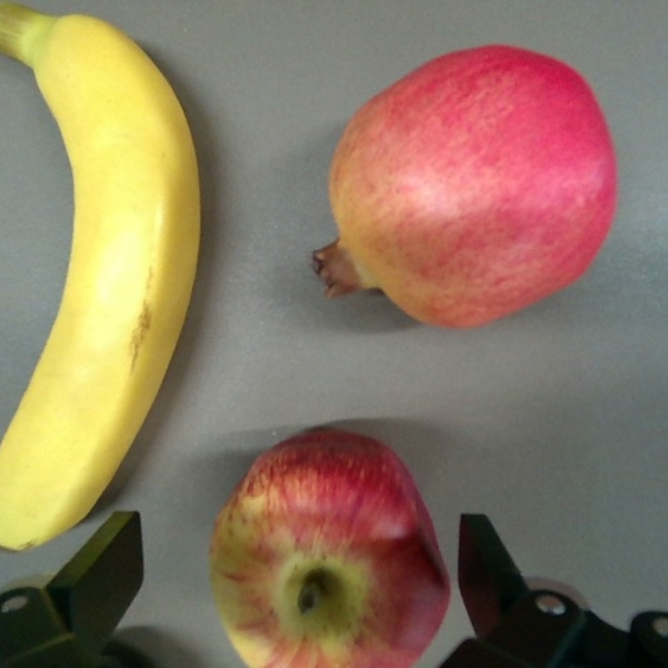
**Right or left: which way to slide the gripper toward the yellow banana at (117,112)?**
left

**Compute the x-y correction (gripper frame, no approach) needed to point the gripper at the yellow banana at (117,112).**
left: 5.6 centimeters, up: 13.1 centimeters

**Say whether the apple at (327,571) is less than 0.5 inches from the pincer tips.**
no

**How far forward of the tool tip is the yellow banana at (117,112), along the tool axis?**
1.1 centimeters

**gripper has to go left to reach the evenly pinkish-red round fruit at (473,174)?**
no

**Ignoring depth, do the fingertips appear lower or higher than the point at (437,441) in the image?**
lower

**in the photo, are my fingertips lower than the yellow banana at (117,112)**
yes

